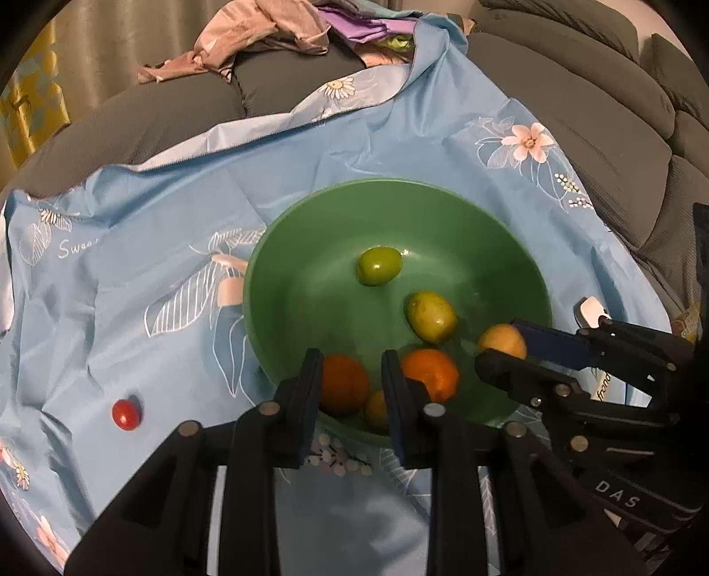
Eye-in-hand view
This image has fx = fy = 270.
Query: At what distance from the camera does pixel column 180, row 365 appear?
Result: Approximately 192 mm
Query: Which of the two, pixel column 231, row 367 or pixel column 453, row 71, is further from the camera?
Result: Pixel column 453, row 71
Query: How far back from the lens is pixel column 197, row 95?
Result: Approximately 321 mm
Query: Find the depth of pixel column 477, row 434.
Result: Approximately 68 mm
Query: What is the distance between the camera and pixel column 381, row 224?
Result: Approximately 247 mm
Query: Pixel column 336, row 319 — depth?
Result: Approximately 226 mm
